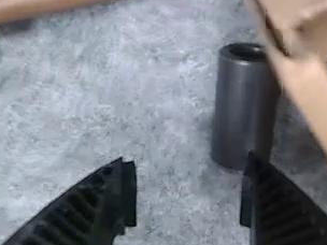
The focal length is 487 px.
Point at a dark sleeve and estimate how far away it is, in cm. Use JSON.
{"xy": [244, 121], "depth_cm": 13.2}
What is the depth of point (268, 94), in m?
0.129
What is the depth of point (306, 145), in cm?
15.1
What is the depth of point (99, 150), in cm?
15.5
